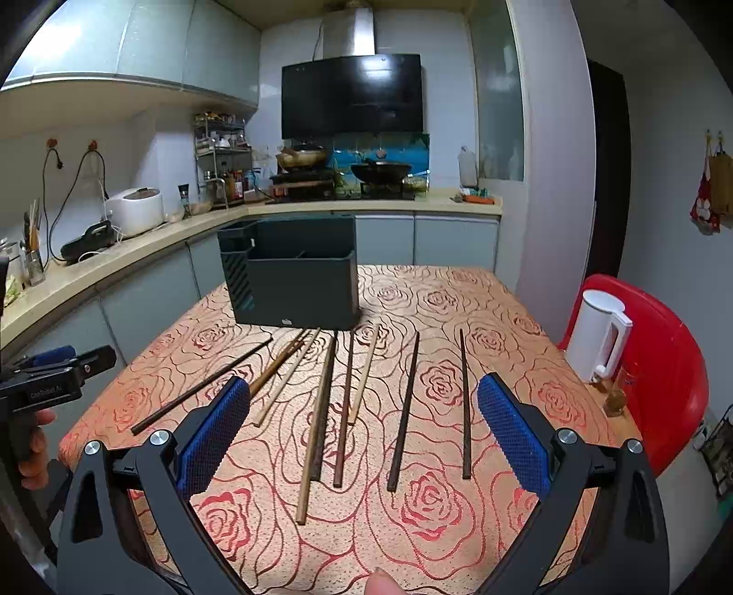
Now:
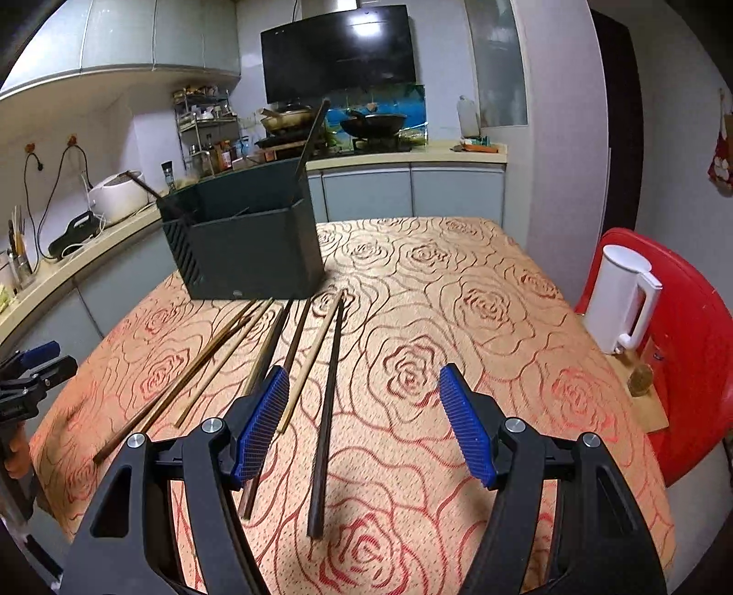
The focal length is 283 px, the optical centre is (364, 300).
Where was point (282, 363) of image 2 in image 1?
[344, 378]
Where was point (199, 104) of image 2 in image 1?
[218, 131]
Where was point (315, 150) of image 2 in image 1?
[325, 190]
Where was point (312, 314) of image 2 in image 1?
[357, 342]
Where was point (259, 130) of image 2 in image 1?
[271, 164]
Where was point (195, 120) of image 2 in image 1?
[214, 147]
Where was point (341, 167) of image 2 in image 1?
[350, 210]
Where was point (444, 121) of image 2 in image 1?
[445, 171]
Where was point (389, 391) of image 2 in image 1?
[427, 396]
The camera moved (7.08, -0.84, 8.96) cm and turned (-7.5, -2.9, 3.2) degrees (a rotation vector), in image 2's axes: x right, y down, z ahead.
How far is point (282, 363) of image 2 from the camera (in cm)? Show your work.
Match in image 1: (344, 378)
Lens distortion: small
Without the rotation = (344, 378) rotated by (7.5, 2.9, -3.2) degrees = (362, 340)
Disparity in x = 362 − 282 = 80 px
Pixels from centre = 362 − 364 = -2 px
Depth = (focal length × move right − pixels from centre × move ahead) / disparity = (283 × 7.08 − (-2) × 8.96) / 80 = (2003.64 − (-17.92)) / 80 = 2021.56 / 80 = 25.3 cm
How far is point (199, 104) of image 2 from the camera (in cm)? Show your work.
Match in image 1: (218, 131)
Lens distortion: too large to triangulate
Depth by eye ≈ 108.5 cm
